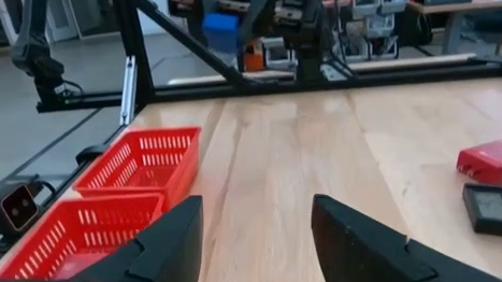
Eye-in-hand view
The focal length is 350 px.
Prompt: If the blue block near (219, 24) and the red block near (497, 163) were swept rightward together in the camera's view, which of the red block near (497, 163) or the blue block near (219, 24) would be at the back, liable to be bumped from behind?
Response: the blue block

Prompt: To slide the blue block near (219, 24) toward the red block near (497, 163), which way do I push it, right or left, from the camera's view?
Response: right

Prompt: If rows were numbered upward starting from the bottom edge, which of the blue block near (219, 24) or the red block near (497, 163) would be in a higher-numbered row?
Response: the blue block

